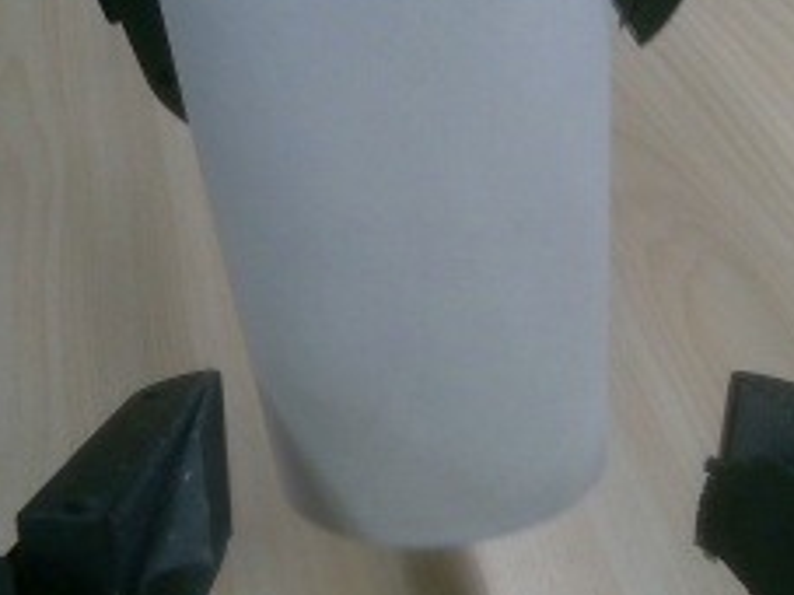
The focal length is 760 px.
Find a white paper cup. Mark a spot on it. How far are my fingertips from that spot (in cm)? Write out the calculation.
Where the fingertips would meet: at (461, 412), depth ~ 11.2 cm
White paper cup: at (414, 243), depth ~ 9.2 cm
Ahead = object depth - fingertip depth = 9.2 - 11.2 = -2.0 cm
Right of the fingertips ~ -0.7 cm
Down from the fingertips ~ -2.1 cm
Total distance = sqrt(ahead**2 + right**2 + down**2) = sqrt((-2.0)**2 + (-0.7)**2 + (-2.1)**2) = 3.0 cm
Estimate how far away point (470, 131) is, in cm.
8.8
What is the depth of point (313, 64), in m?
0.085
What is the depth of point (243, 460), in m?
0.176
